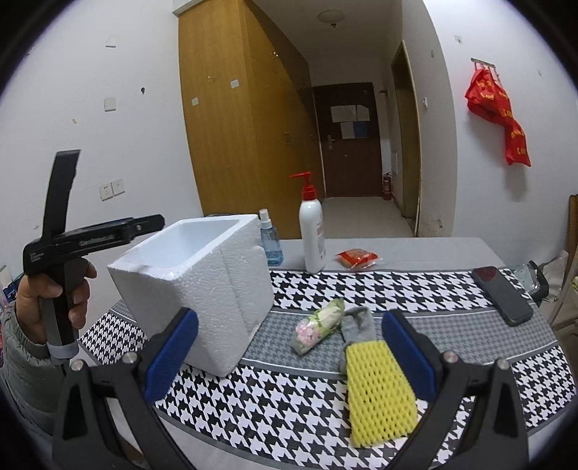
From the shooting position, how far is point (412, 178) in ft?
7.77

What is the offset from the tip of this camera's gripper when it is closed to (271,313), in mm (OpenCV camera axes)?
(-32, 77, 234)

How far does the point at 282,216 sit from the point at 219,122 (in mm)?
942

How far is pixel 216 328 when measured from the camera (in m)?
0.23

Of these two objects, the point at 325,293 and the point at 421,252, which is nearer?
the point at 325,293

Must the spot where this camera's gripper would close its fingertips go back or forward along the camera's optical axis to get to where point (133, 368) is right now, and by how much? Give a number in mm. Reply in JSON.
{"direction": "back", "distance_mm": 73}

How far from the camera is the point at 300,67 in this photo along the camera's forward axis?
2417 mm

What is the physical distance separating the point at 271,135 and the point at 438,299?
166.7cm

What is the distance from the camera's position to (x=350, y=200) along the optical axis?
3675 mm

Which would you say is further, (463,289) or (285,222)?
(285,222)

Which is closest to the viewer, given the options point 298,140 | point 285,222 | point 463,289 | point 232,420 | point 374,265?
point 232,420

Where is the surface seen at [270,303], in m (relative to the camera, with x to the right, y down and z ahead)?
(-0.033, 0.096, 0.363)

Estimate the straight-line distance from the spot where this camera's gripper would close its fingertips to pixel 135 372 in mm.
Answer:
93

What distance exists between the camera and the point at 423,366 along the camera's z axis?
64 millimetres

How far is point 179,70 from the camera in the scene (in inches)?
47.30

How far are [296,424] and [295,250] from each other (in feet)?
1.39

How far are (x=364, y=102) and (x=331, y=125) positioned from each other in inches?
28.95

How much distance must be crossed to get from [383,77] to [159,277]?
3.93m

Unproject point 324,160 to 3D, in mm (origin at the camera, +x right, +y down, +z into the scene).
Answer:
(627, -1512, 3692)

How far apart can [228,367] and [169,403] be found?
10.5cm

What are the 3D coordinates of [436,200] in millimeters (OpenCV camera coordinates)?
(1124, -351, 1393)

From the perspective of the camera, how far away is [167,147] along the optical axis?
4.253ft

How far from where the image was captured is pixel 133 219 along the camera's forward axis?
0.18 m

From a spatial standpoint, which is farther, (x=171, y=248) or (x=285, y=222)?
(x=285, y=222)

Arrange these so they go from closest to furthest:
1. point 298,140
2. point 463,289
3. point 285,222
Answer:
point 463,289 < point 285,222 < point 298,140

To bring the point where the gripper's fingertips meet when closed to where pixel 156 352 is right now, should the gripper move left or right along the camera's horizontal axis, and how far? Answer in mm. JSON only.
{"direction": "left", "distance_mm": 54}

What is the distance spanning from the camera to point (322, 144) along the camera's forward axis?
3.57m
